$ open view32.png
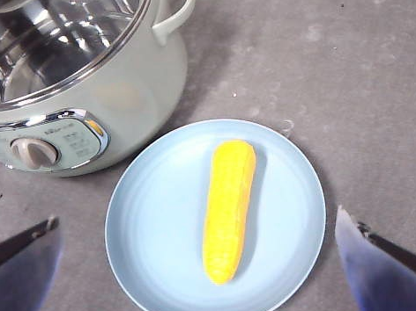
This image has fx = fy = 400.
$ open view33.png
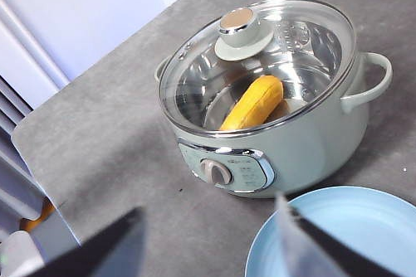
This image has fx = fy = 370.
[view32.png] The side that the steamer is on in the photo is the left.
